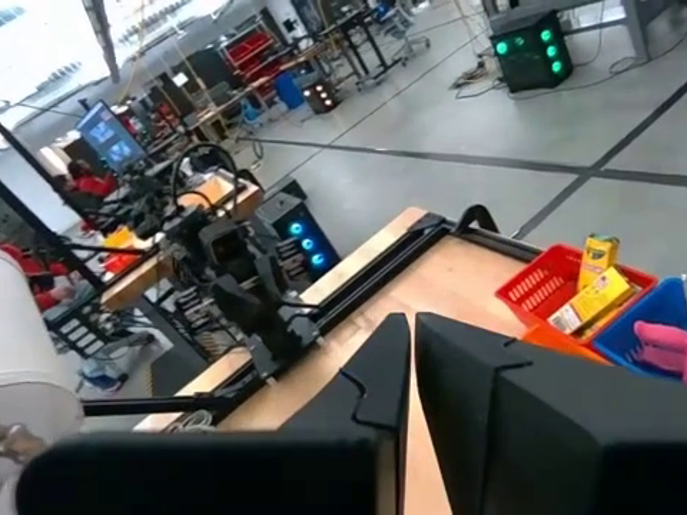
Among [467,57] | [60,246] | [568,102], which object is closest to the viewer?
[60,246]

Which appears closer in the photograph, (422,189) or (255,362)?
(255,362)

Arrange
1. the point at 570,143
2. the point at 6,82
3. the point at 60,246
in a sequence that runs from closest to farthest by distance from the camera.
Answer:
the point at 60,246
the point at 570,143
the point at 6,82

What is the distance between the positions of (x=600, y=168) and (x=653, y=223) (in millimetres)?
594

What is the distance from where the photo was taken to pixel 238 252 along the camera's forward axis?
63.2 cm

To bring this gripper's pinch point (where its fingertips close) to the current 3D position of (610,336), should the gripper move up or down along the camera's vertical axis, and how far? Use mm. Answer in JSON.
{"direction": "down", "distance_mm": 60}

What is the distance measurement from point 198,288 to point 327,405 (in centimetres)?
58.3

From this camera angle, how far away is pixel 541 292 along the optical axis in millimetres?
579

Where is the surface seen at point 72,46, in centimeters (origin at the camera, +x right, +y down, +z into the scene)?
(-257.2, -201.2, 455.5)

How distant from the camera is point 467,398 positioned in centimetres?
6.3

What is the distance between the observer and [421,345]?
8.6 cm

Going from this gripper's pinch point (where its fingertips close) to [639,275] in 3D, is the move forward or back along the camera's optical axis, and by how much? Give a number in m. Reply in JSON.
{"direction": "forward", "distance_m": 0.366}

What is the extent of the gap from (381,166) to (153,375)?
2.33 meters

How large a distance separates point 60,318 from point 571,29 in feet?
12.16

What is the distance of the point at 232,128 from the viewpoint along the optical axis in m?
5.91

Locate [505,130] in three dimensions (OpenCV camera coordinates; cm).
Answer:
(113.3, -88.2, 316.4)

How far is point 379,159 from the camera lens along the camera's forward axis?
405.9cm

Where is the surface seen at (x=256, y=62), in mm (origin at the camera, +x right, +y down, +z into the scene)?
(-1003, -2291, 5500)

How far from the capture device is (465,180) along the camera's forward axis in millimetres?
2920

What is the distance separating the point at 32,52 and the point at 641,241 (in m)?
5.16

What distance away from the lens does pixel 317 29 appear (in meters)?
5.61

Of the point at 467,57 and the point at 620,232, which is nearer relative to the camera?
the point at 620,232

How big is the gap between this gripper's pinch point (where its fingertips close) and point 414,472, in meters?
0.46

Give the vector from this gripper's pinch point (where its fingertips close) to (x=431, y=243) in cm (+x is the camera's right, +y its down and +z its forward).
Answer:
(15.0, -4.4, 76.1)

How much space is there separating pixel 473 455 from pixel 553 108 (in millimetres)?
3468

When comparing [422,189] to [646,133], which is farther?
[422,189]

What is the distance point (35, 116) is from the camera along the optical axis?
4524mm
